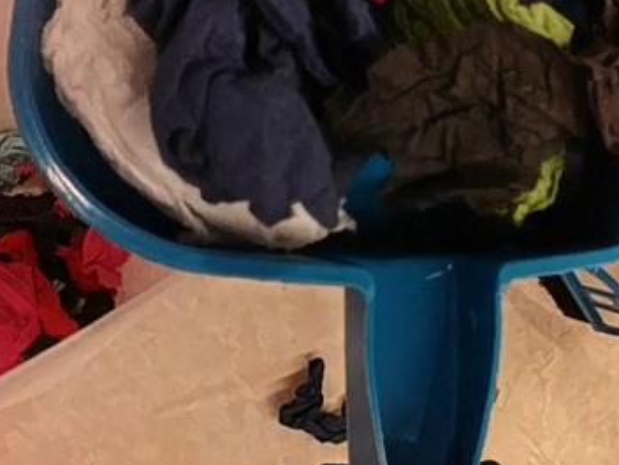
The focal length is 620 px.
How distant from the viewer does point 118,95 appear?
0.262 ft

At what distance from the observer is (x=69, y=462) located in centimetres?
35.6

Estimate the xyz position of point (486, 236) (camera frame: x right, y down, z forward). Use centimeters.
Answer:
(2.9, 0.1, 9.9)

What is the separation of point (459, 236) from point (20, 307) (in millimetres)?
283

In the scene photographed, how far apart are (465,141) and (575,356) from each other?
0.499 meters

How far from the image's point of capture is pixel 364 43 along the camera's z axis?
3.41 inches

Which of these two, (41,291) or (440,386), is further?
(41,291)

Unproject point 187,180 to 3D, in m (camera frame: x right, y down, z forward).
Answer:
(-0.016, -0.006, 0.078)

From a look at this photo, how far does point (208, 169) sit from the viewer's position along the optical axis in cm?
7.7

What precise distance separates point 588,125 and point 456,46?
0.078ft

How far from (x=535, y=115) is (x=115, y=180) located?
0.060 meters

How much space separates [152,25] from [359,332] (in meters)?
0.051

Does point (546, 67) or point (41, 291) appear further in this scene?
point (41, 291)

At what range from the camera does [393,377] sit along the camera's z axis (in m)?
0.088

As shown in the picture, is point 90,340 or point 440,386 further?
point 90,340

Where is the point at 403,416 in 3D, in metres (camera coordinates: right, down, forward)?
(0.013, 0.027, 0.088)

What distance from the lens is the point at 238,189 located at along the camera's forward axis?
0.077 meters

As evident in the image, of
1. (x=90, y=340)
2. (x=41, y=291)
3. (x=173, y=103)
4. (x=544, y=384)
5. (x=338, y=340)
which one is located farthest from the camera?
(x=544, y=384)

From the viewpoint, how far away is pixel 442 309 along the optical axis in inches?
3.54

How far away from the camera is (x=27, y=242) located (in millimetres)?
339

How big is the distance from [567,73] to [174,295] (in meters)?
0.363

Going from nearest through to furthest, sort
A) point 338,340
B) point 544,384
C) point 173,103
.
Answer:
point 173,103 < point 338,340 < point 544,384

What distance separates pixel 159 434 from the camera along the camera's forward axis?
0.382m
